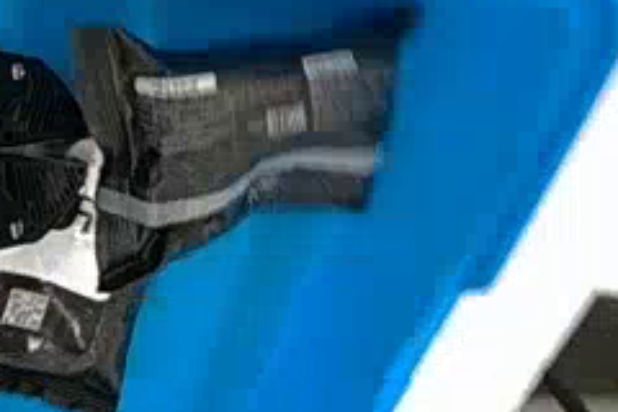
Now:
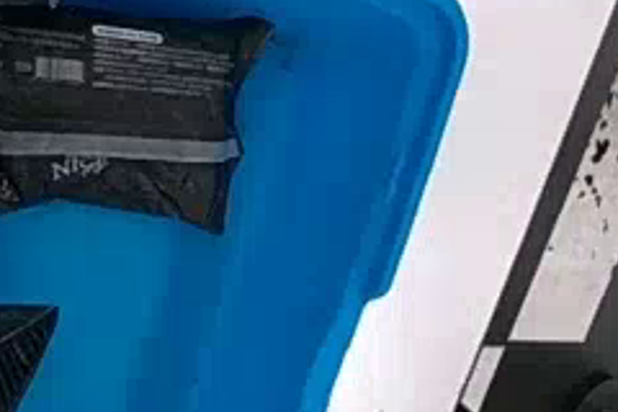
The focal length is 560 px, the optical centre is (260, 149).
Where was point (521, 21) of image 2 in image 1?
out of view
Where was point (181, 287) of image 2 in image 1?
[267, 248]
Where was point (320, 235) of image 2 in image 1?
[421, 221]
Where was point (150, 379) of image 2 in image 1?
[230, 330]
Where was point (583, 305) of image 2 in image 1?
out of view
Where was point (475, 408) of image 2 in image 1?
hidden
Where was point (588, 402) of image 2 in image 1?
out of view
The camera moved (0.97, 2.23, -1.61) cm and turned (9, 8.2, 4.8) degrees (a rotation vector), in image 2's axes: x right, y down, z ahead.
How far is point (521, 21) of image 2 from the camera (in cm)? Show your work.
Same point in image 1: out of view, so can't triangulate
Estimated depth ≈ 31.5 cm
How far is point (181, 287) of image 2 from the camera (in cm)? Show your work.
Same point in image 1: (267, 248)
Lens distortion: small
With the camera's turn undone = (267, 248) rotated by (-9, -8.2, -4.8) degrees = (198, 346)
Parallax in y = 346 − 287 = 59 px
Pixels from centre = 346 − 149 = 197 px
Depth = (focal length × move down − pixels from centre × move ahead) / parallax = (560 × 2.23 − 197 × (-1.61)) / 59 = (1248.8 − (-317.17)) / 59 = 1565.97 / 59 = 26.5 cm
